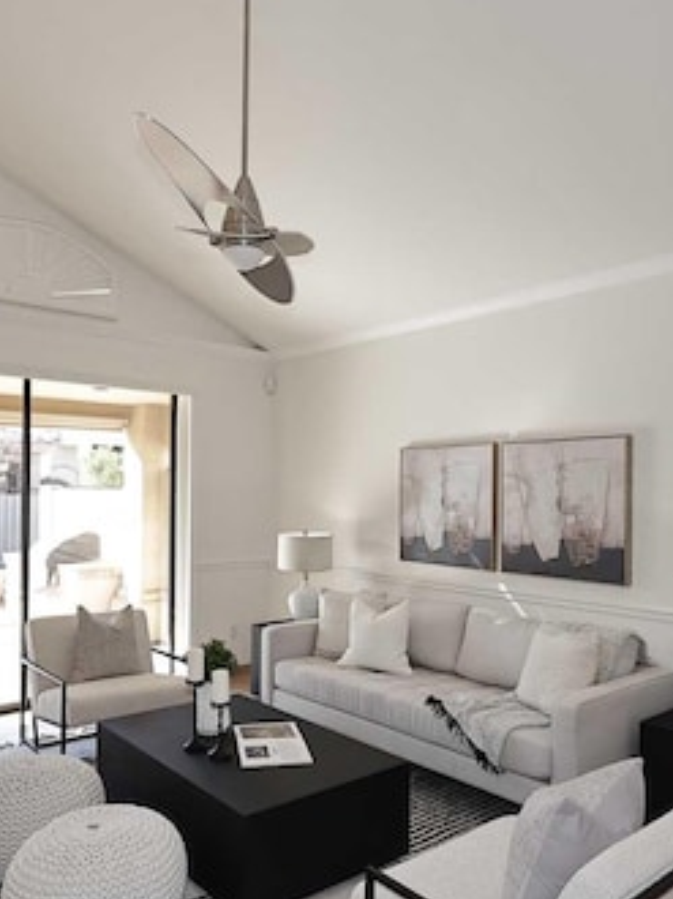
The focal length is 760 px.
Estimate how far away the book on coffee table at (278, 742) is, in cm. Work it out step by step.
Edge pixels: (235, 745), (306, 742)
True size ≈ 30.3 cm
Apparent size = √((306 - 235)² + (745 - 742)²) = 71 px
Distance = focal length · true size / apparent size = 760 · 30.3 / 71 = 324.3 cm
